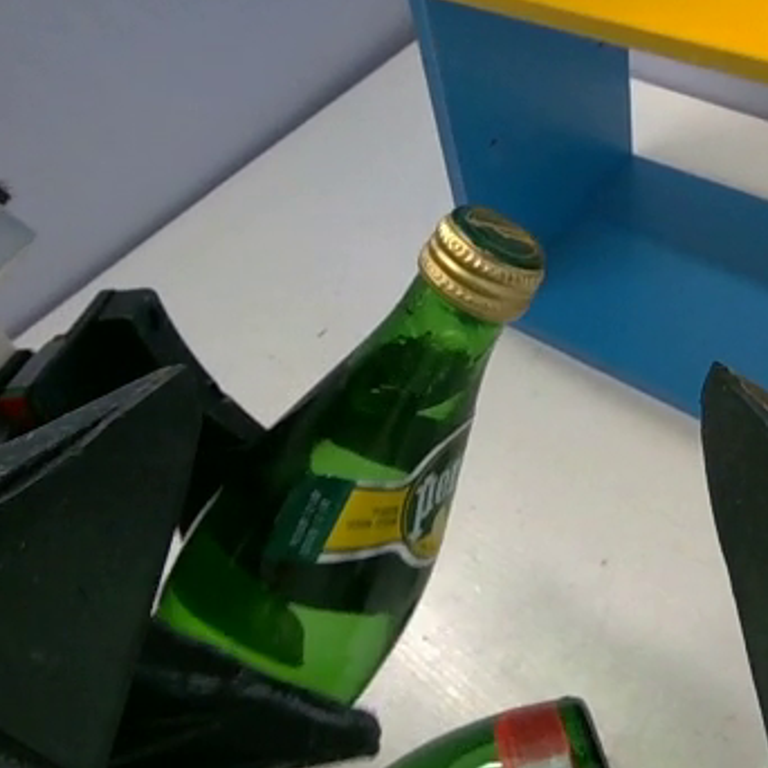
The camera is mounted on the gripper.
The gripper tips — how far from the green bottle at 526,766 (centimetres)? 30.2 centimetres
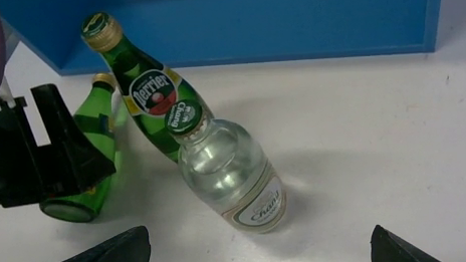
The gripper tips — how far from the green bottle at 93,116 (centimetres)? 36.6 centimetres
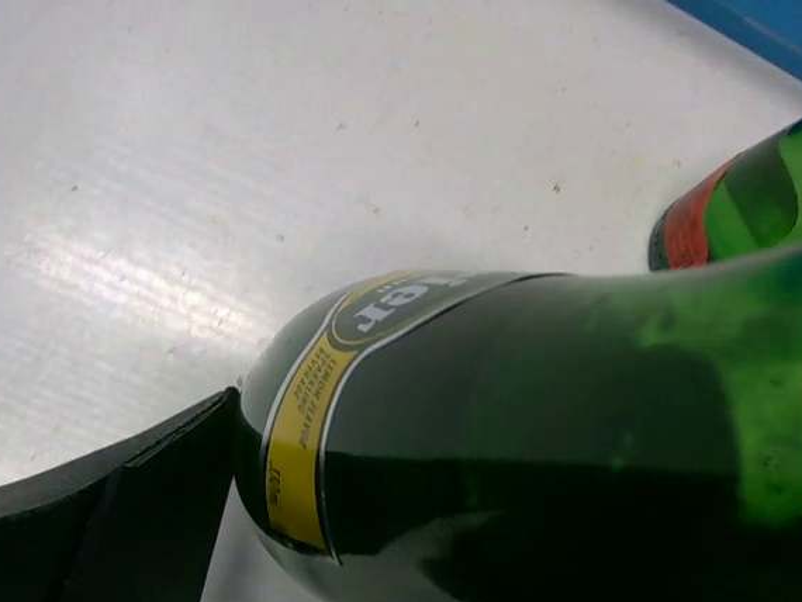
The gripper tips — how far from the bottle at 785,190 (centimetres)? 13.8 centimetres
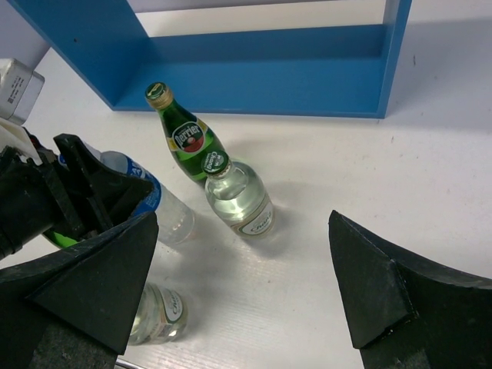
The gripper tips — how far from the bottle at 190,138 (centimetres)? 23.9 centimetres
